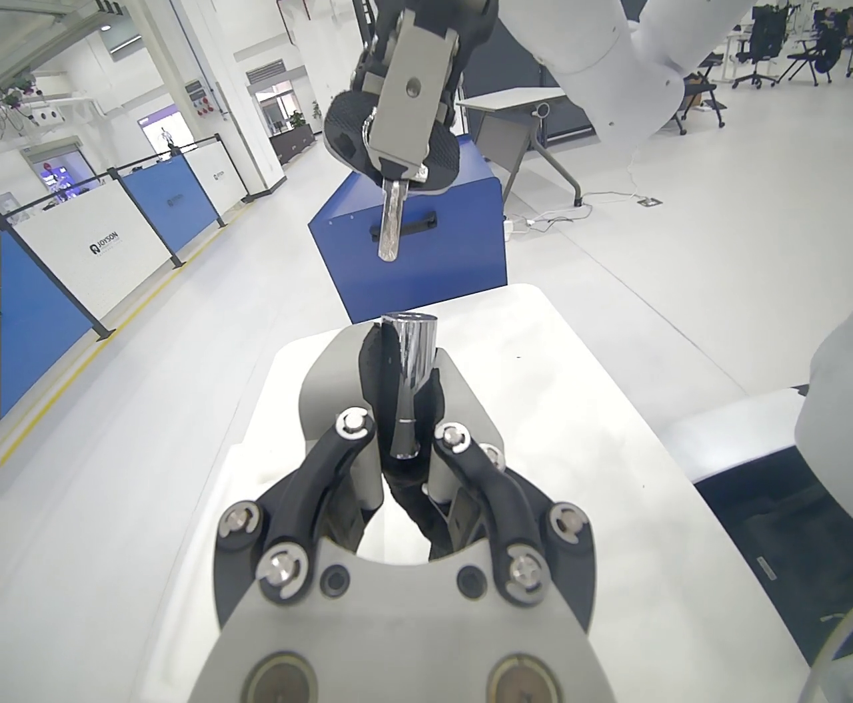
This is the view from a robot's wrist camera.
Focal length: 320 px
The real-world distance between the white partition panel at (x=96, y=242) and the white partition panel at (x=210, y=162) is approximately 2650 mm.
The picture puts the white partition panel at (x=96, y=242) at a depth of 2817 mm.
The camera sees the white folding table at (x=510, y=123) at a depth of 2220 mm.
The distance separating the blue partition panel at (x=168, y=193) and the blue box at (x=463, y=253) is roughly 4745 mm.
